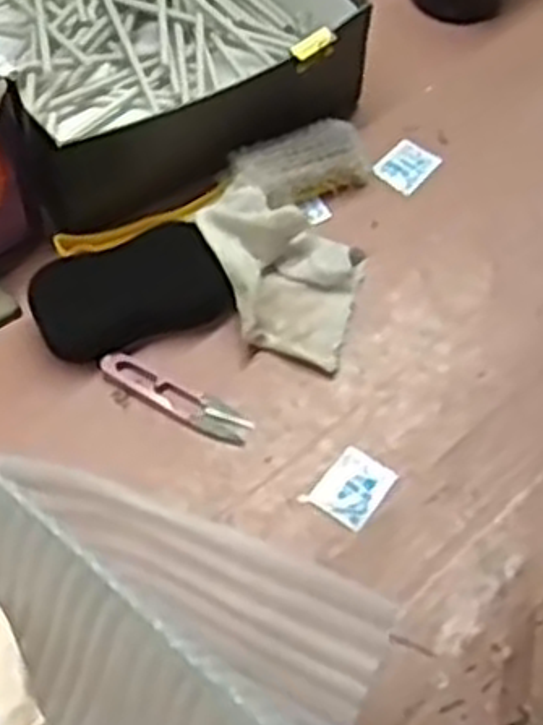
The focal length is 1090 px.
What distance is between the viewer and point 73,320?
69.4 centimetres

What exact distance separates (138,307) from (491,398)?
0.756 feet

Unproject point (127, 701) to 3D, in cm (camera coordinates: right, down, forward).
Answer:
(-6.8, 15.7, 52.9)

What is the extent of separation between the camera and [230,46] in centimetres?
81.7

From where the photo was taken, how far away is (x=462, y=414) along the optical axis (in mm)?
687

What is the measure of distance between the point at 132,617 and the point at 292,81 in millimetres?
385

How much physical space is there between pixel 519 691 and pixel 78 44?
0.553 meters

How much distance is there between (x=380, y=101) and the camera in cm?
84.6

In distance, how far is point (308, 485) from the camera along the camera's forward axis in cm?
66.2

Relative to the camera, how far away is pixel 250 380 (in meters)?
0.704

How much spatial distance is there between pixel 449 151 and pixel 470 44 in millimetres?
123

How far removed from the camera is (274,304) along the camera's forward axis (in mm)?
728

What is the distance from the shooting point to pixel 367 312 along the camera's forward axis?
72.2 cm

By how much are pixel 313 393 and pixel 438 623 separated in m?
0.159

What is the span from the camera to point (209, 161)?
2.487ft

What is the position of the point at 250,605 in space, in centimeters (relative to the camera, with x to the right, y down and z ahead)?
(-1.1, 12.0, 56.0)

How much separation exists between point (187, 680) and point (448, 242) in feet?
1.250

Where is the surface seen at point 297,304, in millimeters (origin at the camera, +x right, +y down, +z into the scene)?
(17, -40, 730)
